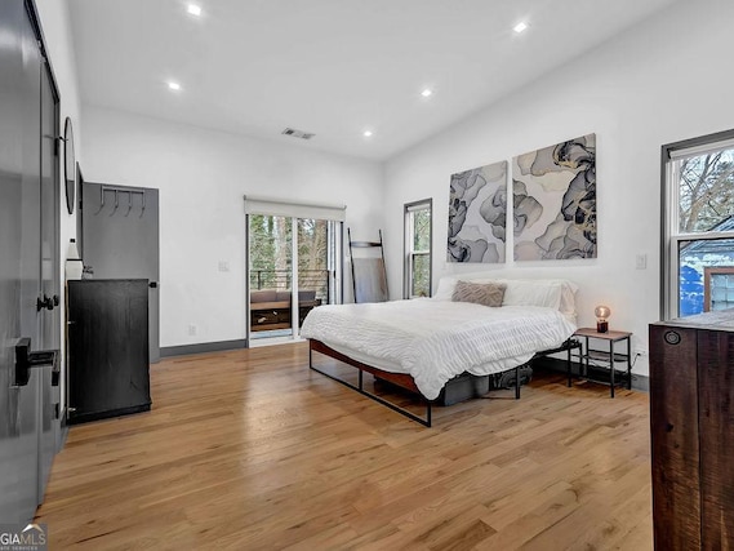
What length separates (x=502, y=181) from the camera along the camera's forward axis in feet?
15.2

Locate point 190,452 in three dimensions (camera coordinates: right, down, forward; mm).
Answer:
(-1071, 1075, 2367)

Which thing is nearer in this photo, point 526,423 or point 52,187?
point 52,187

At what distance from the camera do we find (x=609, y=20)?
331cm

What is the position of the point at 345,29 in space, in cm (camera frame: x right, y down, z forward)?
(-18, -212, 331)

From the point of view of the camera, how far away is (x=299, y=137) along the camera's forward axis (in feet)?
18.6

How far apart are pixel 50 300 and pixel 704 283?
448 centimetres

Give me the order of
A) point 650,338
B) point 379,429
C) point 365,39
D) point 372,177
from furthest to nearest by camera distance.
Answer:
point 372,177 → point 365,39 → point 379,429 → point 650,338

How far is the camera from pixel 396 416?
2879 mm

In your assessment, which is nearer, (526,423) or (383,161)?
(526,423)

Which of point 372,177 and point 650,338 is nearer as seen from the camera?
point 650,338

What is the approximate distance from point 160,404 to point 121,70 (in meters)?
3.24

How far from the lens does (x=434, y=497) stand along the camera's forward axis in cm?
184

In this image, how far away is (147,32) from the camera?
130 inches

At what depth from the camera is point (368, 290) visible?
647 cm

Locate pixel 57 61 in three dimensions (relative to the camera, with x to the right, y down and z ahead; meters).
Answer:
(-1.86, -1.29, 2.37)

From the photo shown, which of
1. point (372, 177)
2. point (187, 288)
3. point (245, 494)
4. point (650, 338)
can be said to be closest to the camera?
point (650, 338)

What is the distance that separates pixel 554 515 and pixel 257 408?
2.22 meters

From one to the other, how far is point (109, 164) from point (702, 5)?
6.03m

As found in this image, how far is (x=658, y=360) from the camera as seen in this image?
973 millimetres

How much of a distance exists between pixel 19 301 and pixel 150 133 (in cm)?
438

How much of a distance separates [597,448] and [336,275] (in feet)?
15.1

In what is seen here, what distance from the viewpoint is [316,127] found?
210 inches
